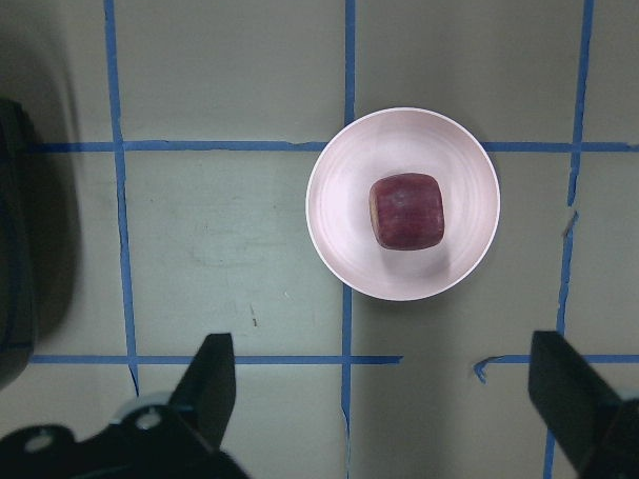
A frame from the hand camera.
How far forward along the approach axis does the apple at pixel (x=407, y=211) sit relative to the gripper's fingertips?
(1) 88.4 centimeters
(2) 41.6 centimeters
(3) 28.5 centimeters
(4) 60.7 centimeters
(3)
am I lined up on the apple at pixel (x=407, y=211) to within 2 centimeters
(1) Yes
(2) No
(2)
